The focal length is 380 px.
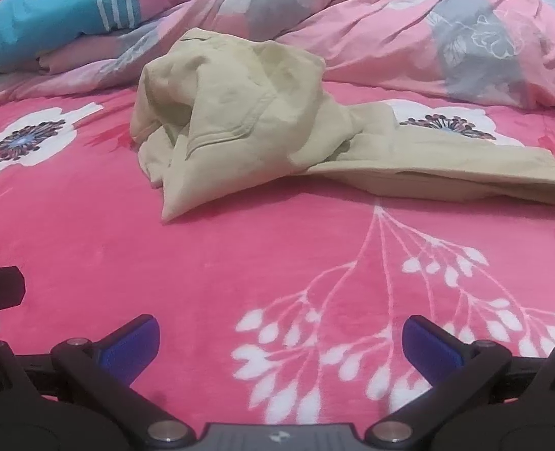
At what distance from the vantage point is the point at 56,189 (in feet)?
1.148

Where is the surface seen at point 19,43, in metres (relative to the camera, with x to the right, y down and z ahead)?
(-0.507, -0.360, 0.560)

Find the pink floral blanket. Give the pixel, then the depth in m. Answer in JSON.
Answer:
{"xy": [222, 264], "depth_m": 0.255}

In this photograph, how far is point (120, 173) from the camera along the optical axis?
0.374 meters

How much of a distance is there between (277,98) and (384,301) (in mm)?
190

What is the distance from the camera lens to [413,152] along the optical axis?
38.0 centimetres

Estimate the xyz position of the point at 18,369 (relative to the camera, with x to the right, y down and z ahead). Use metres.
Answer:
(-0.057, 0.032, 0.066)

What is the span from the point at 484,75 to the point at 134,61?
57.6cm

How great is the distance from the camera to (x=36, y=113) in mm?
562

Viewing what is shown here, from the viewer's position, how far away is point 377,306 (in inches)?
8.63

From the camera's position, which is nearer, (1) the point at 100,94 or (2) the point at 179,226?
(2) the point at 179,226

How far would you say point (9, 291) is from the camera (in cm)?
14.1

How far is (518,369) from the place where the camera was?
0.076 m

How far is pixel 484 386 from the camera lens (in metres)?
0.069

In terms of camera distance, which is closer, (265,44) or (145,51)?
(265,44)

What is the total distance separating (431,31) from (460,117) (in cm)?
17.1

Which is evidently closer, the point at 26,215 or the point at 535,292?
the point at 535,292

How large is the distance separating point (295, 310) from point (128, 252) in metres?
0.132
